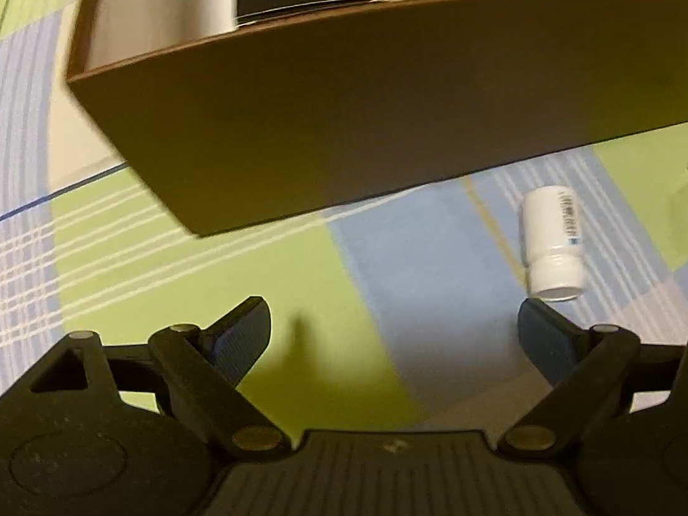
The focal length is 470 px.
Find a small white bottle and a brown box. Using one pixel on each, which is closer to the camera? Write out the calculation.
Small white bottle: at (552, 220), depth ≈ 19.3 cm
Brown box: at (304, 113), depth ≈ 14.8 cm
Compare the depths: 14.8 < 19.3
Closer to the camera: brown box
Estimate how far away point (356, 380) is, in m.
0.18
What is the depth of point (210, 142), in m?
0.15
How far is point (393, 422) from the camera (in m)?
0.18
